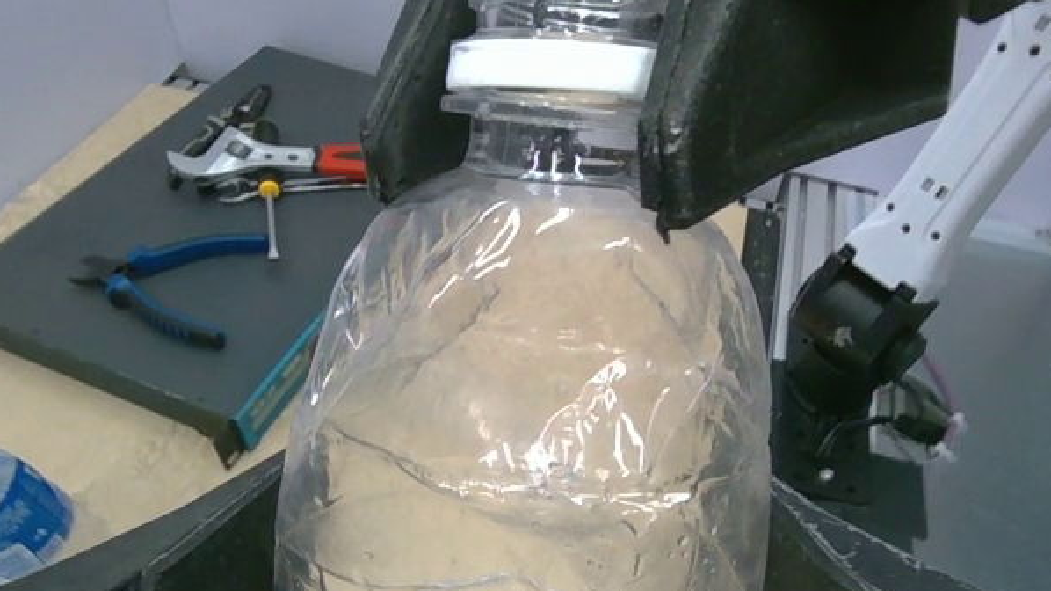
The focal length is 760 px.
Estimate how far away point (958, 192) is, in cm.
46.9
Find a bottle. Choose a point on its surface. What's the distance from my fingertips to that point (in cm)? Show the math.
Where the fingertips would meet: at (515, 465), depth ≈ 14.8 cm
Bottle: at (524, 493), depth ≈ 8.4 cm
Ahead = object depth − fingertip depth = 8.4 − 14.8 = -6.4 cm
Right of the fingertips ≈ 0.4 cm
Down from the fingertips ≈ -0.7 cm
Distance = √(ahead² + right² + down²) = √((-6.4)² + 0.4² + (-0.7)²) = 6.5 cm
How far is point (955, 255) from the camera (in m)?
0.496
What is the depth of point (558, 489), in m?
0.084
